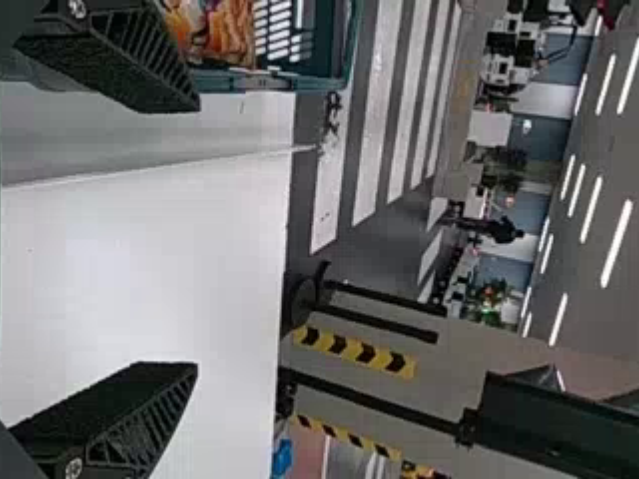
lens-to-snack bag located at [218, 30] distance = 341 mm
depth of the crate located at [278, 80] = 345 mm
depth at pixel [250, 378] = 738 mm
